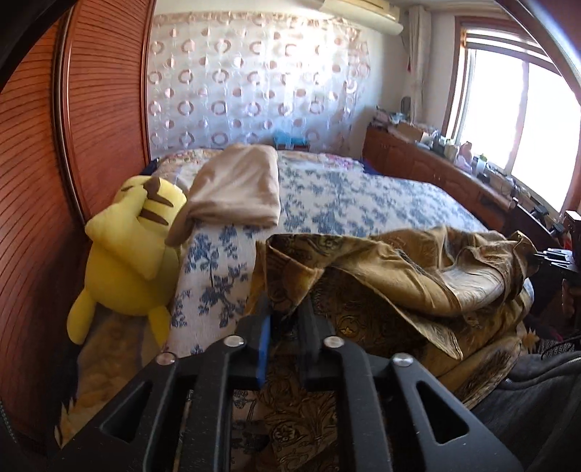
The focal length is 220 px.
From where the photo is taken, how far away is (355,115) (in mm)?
1913

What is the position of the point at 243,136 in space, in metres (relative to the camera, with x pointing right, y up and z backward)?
(-0.377, 0.989, -1.861)

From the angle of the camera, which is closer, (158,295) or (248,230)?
(248,230)

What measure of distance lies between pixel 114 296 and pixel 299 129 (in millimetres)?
2055

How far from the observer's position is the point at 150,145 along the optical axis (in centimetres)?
166.2

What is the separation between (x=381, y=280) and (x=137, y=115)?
1215 mm

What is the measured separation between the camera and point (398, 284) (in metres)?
0.137

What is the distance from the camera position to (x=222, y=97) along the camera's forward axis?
5.213 ft

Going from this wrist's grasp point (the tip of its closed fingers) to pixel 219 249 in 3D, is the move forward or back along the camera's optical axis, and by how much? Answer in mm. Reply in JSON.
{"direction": "forward", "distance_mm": 125}

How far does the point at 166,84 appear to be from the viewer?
4.471 feet

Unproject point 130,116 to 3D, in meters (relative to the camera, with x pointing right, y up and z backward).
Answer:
(-0.709, 0.593, -0.725)

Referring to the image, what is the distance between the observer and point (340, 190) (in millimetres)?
401

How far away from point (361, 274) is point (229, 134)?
6.683ft

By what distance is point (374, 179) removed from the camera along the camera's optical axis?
1.603 feet

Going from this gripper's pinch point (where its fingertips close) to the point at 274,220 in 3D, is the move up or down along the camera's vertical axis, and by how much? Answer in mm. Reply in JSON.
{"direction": "up", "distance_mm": 66}

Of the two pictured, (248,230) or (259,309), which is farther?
(248,230)

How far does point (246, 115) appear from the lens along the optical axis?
175.0 cm

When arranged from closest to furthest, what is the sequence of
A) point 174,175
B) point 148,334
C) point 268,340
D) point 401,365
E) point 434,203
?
point 401,365 → point 268,340 → point 148,334 → point 434,203 → point 174,175

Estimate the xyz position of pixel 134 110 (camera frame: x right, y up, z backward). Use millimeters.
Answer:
(-717, 642, -747)

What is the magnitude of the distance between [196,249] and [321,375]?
0.225 meters

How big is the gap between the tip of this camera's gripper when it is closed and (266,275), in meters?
0.033

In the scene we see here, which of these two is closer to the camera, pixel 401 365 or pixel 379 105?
pixel 401 365

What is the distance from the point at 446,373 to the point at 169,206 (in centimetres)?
58.1

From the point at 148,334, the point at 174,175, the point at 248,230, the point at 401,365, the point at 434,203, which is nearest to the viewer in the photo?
the point at 401,365

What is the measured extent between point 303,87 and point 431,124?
1.277 meters

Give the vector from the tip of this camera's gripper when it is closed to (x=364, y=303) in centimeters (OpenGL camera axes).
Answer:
(5.5, -0.6, -1.5)

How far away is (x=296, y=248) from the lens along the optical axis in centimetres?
12.6
